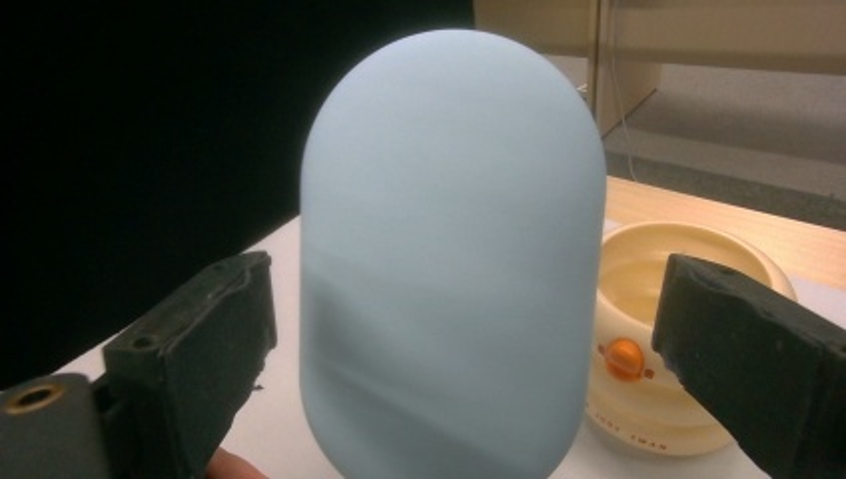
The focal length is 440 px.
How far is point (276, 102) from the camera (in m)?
1.035
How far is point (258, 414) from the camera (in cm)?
31.7
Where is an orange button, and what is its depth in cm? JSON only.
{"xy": [623, 354], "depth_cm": 19.7}
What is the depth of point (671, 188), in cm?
151.3
